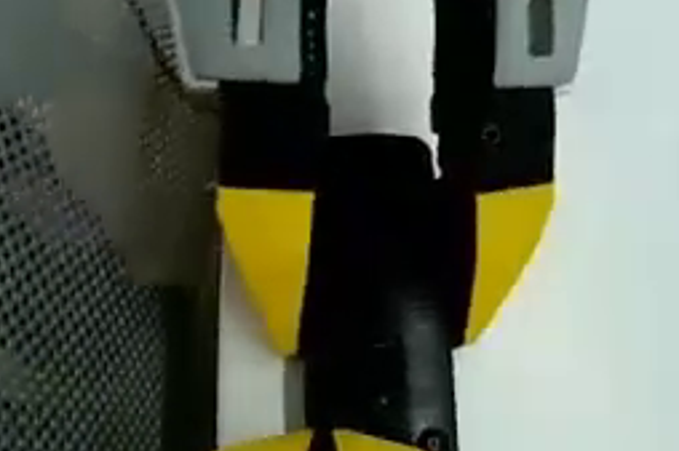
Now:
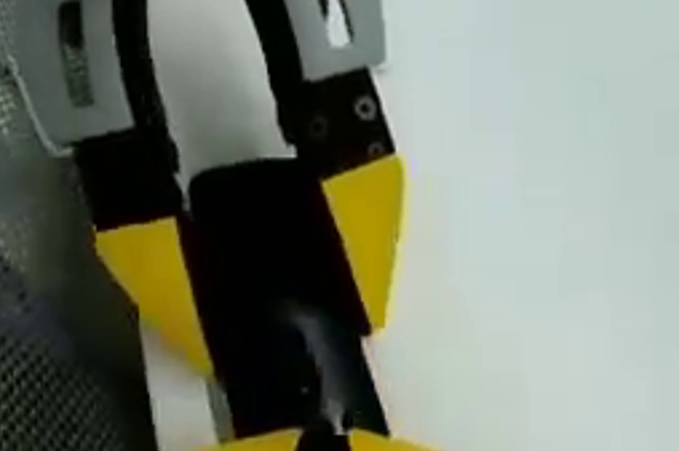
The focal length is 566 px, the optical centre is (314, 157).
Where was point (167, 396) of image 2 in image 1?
[238, 371]
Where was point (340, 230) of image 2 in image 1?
[478, 248]
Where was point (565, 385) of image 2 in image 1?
[614, 438]
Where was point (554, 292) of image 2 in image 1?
[627, 346]
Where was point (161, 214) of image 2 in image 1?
[301, 186]
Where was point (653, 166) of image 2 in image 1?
out of view
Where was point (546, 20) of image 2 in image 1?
[671, 62]
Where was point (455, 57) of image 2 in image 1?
[585, 76]
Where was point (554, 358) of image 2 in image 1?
[612, 411]
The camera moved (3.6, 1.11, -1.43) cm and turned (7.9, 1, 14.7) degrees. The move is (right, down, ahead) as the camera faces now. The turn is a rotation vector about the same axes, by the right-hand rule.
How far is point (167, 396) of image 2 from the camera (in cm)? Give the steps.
Match in image 1: (238, 371)
Lens distortion: too large to triangulate
Depth ≈ 14.3 cm
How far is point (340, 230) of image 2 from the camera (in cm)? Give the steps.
Match in image 1: (478, 248)
Lens distortion: small
Corrected for the turn = (478, 248) rotated by (-7.9, -1, -14.7) degrees = (500, 284)
Shift in x = 500 - 340 = 160 px
Pixels from centre = 500 - 314 = 186 px
Depth = (focal length × move right - pixels from centre × move ahead) / shift = (566 × 3.6 - 186 × (-1.43)) / 160 = (2037.6 - (-265.98)) / 160 = 2303.58 / 160 = 14.4 cm
